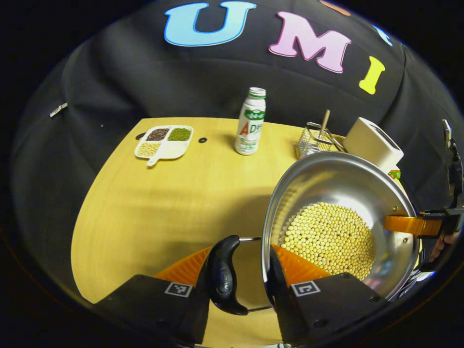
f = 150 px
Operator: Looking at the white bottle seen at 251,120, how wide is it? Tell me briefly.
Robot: Maybe 58 mm.
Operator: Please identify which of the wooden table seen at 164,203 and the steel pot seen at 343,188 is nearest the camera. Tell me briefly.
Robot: Looks like the steel pot.
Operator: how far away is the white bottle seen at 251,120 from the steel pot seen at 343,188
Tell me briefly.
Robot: It comes to 252 mm.
